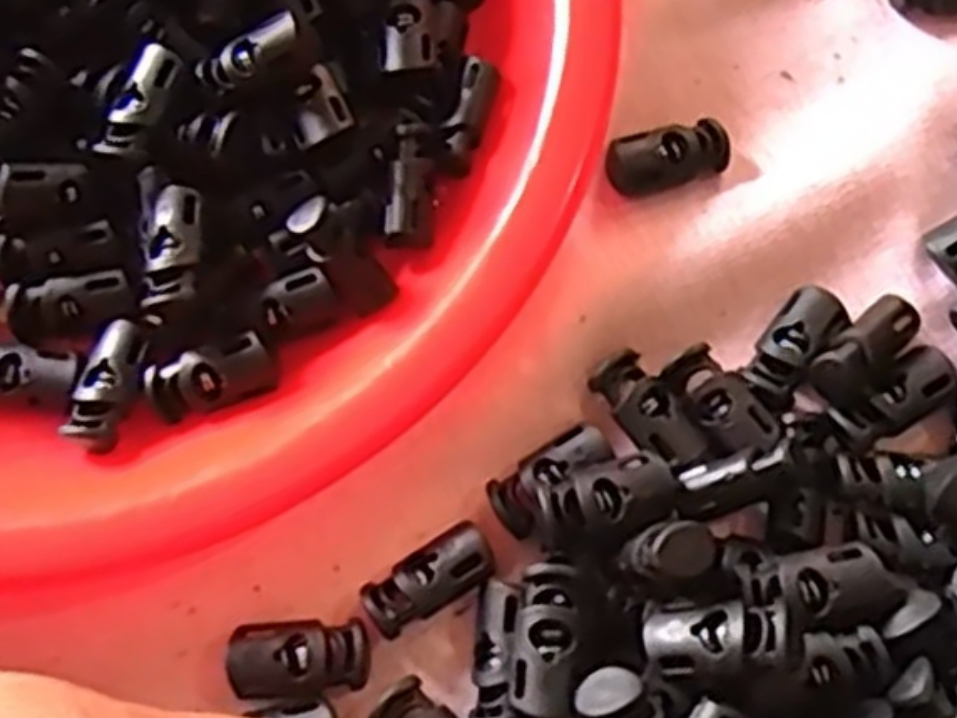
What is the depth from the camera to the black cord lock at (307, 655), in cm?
21.8
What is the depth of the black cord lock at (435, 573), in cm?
22.2
